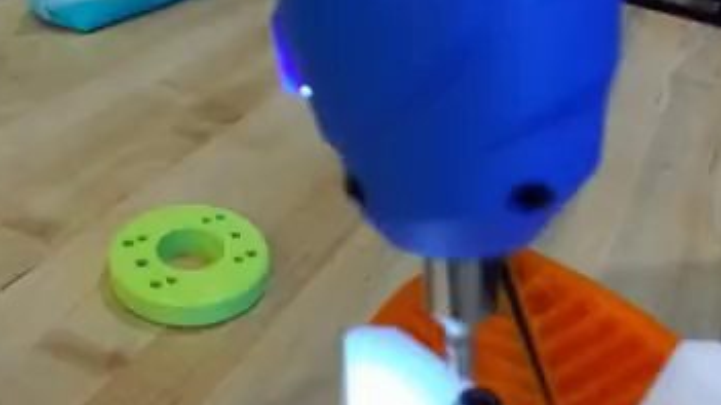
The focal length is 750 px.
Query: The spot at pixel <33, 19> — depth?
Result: Approx. 67.3 cm
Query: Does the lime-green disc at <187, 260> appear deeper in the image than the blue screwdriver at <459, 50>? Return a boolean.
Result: True
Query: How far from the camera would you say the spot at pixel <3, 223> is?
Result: Approx. 43.7 cm
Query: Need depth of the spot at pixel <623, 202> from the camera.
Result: Approx. 54.4 cm
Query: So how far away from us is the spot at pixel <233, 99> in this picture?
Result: Approx. 59.9 cm
